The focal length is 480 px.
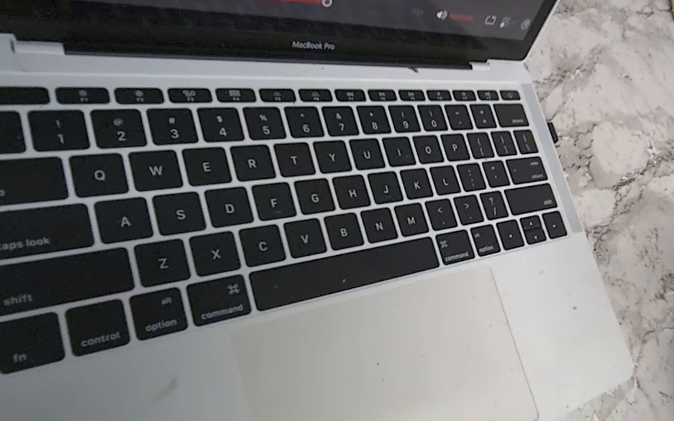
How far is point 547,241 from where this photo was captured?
285 mm

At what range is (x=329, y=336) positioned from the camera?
22.8cm

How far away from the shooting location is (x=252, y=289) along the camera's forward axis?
227 mm

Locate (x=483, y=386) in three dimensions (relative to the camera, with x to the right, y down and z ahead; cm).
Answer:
(7.6, 8.6, 23.8)

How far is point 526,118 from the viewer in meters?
0.316

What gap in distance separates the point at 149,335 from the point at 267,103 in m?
0.114

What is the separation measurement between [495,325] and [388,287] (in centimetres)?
6.6

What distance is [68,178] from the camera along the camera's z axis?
0.225m

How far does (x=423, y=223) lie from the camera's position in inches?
10.37

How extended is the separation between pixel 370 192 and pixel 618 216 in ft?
0.662

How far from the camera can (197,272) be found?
22.4 centimetres

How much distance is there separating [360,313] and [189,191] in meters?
0.089

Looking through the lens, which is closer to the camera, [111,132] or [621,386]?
[111,132]

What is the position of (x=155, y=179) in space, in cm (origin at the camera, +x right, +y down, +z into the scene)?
(-7.1, -1.1, 23.3)

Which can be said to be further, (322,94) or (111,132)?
(322,94)

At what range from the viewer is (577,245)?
290mm

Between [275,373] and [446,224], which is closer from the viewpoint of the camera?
[275,373]

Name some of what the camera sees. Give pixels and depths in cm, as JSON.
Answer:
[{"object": "wireless mouse receiver", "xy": [552, 133], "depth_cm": 32.5}]
